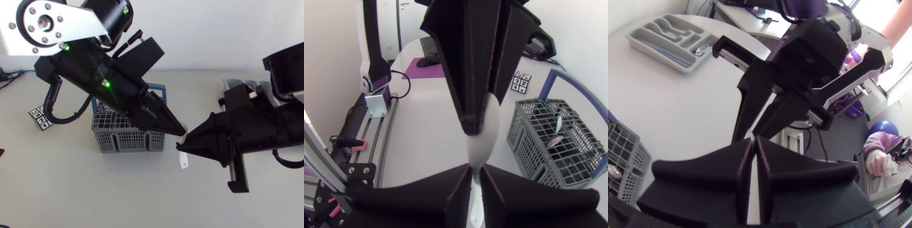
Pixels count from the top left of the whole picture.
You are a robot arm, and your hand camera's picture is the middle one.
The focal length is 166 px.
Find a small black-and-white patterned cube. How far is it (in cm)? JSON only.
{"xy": [520, 82], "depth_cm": 59.3}
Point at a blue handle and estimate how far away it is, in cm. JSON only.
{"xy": [588, 93], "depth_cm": 22.7}
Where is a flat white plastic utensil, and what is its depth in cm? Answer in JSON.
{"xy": [481, 142], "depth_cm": 8.6}
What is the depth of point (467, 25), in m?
0.066
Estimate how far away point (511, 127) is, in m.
0.392
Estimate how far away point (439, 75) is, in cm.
67.1
